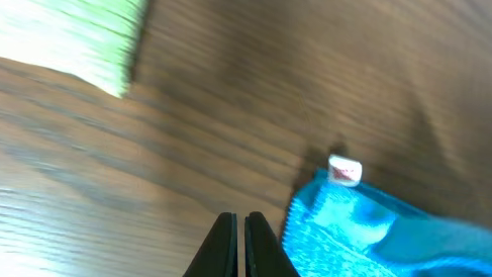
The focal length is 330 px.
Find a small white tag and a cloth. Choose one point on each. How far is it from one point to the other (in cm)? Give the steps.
Small white tag: pixel (345, 168), depth ~ 20.6 cm
Cloth: pixel (376, 237), depth ~ 18.0 cm
Difference in the image plane ~ 3.5 cm
Depth difference = 20.6 - 18.0 = 2.6 cm
Distance = sqrt(difference in the image plane**2 + depth difference**2) = sqrt(3.5**2 + 2.6**2) = 4.4 cm
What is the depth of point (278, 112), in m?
0.214
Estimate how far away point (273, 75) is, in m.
0.215
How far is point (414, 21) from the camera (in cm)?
26.0
